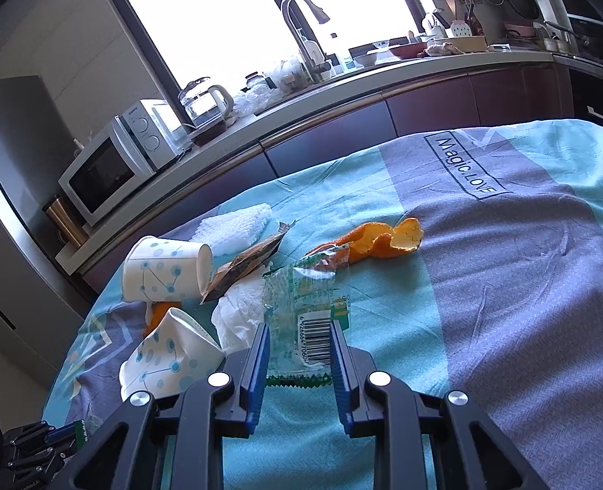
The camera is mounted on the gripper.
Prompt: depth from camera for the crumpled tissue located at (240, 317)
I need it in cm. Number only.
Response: 17

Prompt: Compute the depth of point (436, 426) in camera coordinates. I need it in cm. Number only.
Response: 6

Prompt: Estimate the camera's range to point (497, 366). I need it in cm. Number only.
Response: 9

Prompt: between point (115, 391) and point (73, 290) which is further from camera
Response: point (73, 290)

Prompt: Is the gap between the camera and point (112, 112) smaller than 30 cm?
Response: no

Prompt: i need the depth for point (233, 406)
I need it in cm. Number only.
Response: 7

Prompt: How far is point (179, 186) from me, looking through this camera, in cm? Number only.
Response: 60

